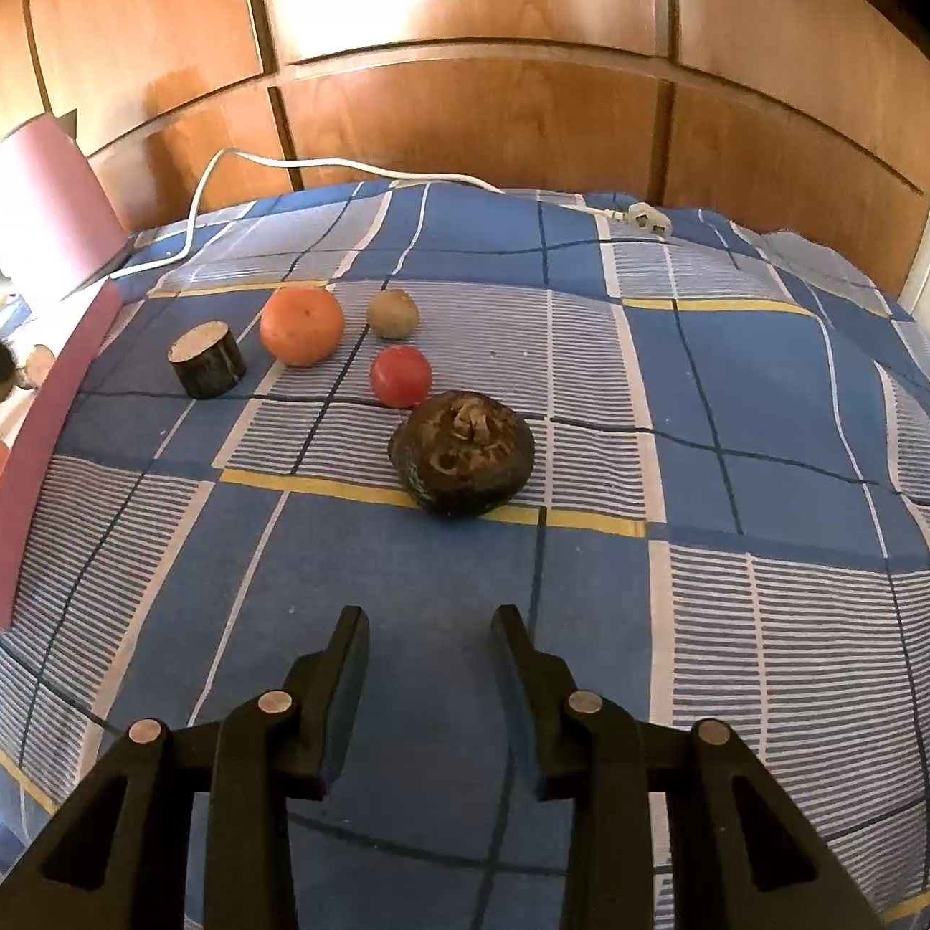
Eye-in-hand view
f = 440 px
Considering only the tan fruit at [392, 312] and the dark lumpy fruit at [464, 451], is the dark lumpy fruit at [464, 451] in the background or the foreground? The foreground.
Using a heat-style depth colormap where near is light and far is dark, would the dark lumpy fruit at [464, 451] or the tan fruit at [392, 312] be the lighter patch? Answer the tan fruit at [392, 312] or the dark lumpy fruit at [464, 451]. The dark lumpy fruit.
